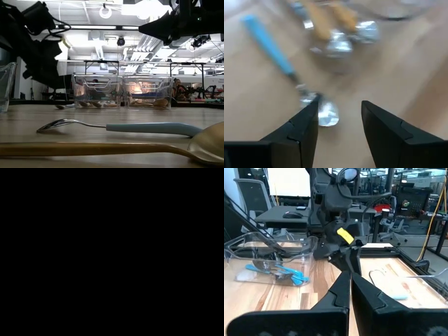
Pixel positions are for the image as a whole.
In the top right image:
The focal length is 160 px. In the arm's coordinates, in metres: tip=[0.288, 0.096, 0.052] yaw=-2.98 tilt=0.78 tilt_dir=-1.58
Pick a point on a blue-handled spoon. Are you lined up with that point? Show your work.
Blue-handled spoon: pixel (287, 69)
Going straight down, the gripper lands at: (328, 121)
Error right in the image ≈ -0.047 m
Error up in the image ≈ 0.056 m
Image right, in the arm's axes = (cos(yaw), sin(yaw)) = (cos(-2.98), sin(-2.98)) = (-0.987, -0.161)
Image up, in the arm's axes = (-sin(yaw), cos(yaw)) = (0.161, -0.987)
Move = error right × image right + error up × image up = -0.047 × (-0.987, -0.161) + 0.056 × (0.161, -0.987) = (0.055, -0.048) m
Goal = tip + move = (0.288, 0.096) + (0.055, -0.048) = (0.343, 0.048) m
Distance to move = √(0.055² + (-0.048)²) = 0.073 m
Lined up (within 0.02 m)? 0.073 ≥ 0.02, so no
